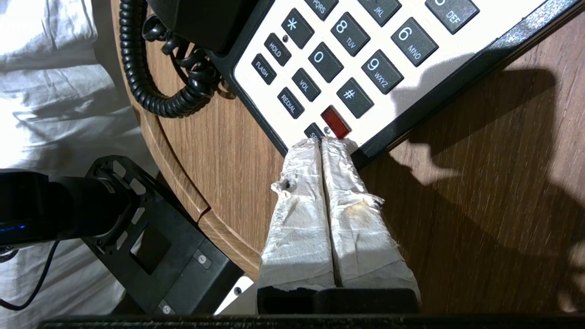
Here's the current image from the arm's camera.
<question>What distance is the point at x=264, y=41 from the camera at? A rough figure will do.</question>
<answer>Approximately 14 cm.</answer>
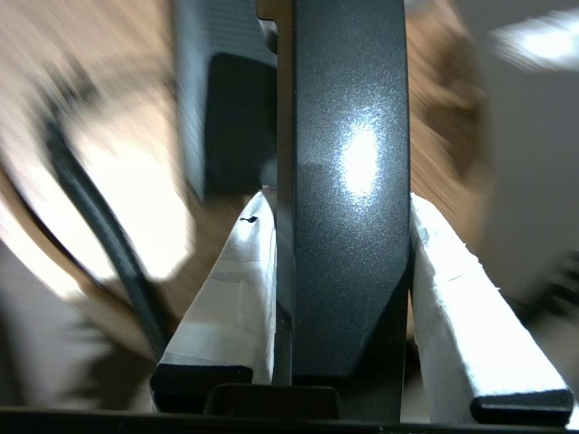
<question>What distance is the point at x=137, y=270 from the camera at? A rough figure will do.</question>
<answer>Approximately 24 cm.</answer>
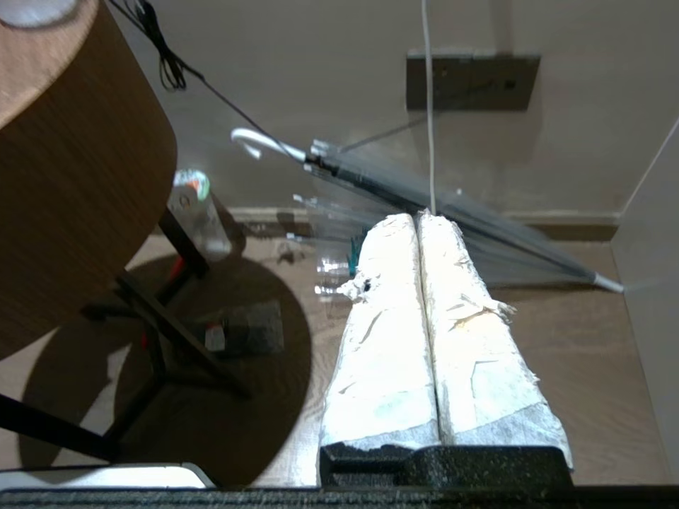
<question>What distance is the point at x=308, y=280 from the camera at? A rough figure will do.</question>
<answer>Approximately 94 cm.</answer>
